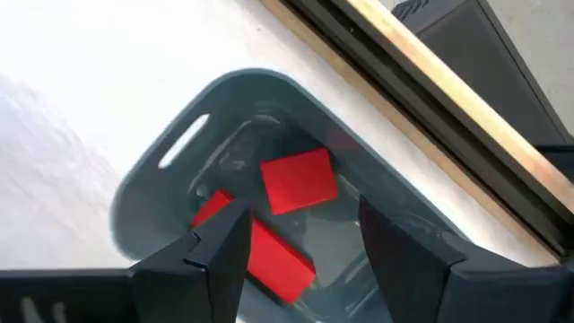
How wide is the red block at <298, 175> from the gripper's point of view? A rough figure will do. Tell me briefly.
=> The red block at <298, 175> measures 38 mm across.
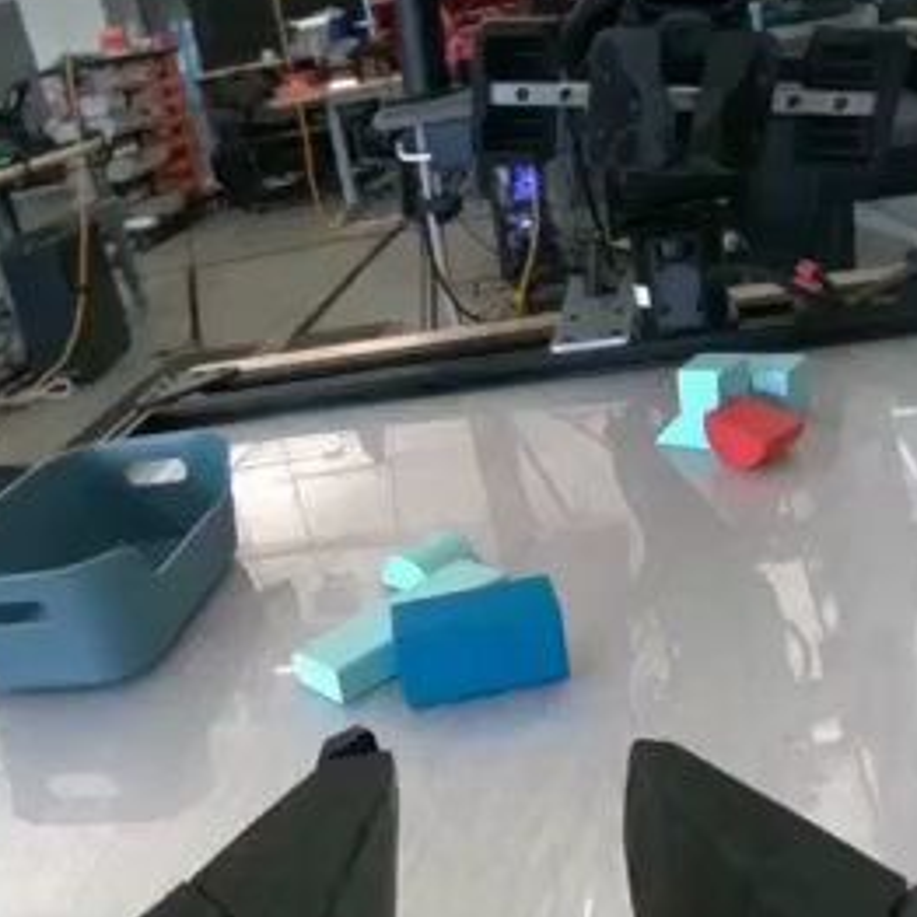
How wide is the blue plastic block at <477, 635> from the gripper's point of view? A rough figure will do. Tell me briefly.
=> The blue plastic block at <477, 635> measures 34 mm across.
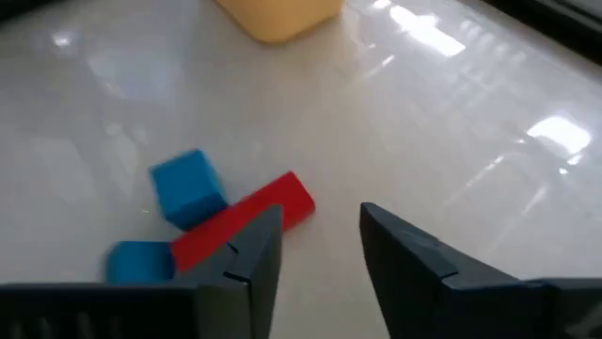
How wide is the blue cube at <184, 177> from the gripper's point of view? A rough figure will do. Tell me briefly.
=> The blue cube at <184, 177> measures 30 mm across.
